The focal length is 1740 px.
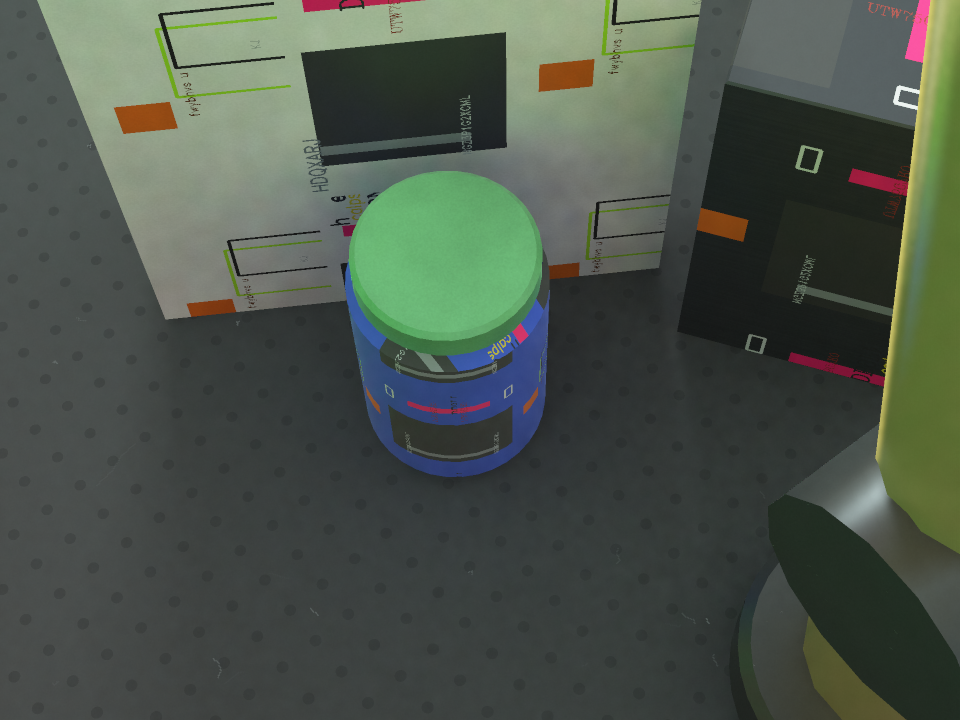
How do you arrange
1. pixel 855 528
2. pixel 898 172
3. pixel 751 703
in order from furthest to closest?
pixel 751 703 > pixel 898 172 > pixel 855 528

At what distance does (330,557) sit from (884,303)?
0.739 ft

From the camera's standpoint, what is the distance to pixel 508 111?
23.27 inches

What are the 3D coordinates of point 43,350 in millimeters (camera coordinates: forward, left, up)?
(696, 175, 4)

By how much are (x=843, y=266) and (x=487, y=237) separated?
0.428 feet

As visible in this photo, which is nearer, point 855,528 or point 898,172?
point 855,528

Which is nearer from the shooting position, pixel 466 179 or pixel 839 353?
pixel 466 179

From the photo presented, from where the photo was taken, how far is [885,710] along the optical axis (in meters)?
0.563

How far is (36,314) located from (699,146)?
0.925 ft

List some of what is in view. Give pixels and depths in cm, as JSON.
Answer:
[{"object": "jar", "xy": [450, 321], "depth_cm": 56.3}]

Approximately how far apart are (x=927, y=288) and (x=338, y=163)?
282 mm

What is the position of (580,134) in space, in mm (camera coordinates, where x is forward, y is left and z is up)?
(609, -35, 79)

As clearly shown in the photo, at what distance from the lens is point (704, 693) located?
63.2 centimetres

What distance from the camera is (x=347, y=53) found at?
1.809 ft

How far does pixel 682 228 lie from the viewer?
2.344ft

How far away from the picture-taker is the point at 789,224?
1.961ft

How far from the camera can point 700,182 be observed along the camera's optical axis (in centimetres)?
72.4

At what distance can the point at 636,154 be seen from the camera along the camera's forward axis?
2.051 ft
